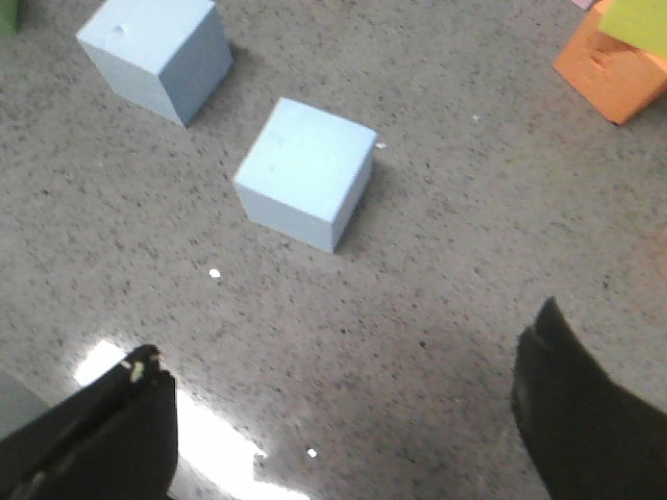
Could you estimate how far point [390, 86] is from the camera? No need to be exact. Roughly 360 mm
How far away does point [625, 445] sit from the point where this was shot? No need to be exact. Roughly 75 mm
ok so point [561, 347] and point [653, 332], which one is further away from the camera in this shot Point [653, 332]
